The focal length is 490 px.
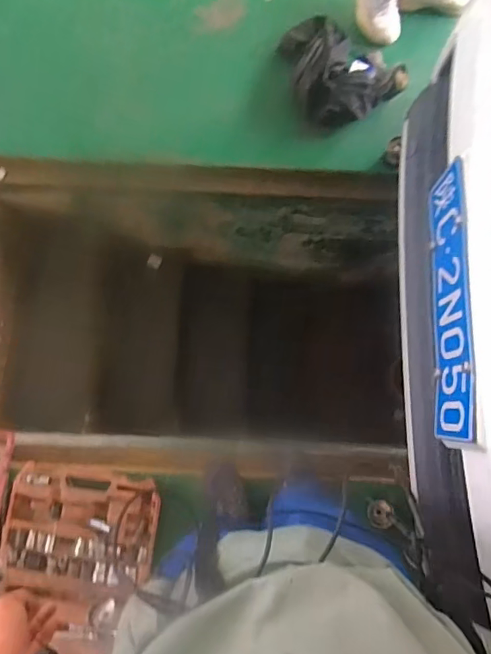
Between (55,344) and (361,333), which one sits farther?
(361,333)

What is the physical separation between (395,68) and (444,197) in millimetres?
880

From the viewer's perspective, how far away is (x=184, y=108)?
161.4 centimetres

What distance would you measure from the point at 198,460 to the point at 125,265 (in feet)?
3.043

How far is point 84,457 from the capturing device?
1418mm

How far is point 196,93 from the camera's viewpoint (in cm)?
159.6

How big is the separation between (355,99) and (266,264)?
0.872 meters

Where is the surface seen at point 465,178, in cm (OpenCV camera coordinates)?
(33.5, -22.7, 75.3)

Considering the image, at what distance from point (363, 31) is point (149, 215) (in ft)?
3.098

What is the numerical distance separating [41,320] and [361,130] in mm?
1375

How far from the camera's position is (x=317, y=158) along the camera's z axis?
1.478 m

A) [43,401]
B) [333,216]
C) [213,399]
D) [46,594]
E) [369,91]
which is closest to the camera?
[46,594]

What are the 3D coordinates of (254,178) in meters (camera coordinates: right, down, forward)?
(0.028, -0.476, 1.580)

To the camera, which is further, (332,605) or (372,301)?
(372,301)

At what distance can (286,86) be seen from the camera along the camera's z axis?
58.34 inches

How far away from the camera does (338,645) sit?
1.198 ft

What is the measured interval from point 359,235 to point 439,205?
43.29 inches

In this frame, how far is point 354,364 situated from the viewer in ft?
7.958

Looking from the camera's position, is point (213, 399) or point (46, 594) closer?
point (46, 594)

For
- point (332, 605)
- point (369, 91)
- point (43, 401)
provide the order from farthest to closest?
point (43, 401), point (369, 91), point (332, 605)

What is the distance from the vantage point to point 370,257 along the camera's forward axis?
224.3cm

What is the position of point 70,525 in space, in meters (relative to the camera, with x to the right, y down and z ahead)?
(-0.461, 0.523, 1.301)

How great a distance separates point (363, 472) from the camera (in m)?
1.389
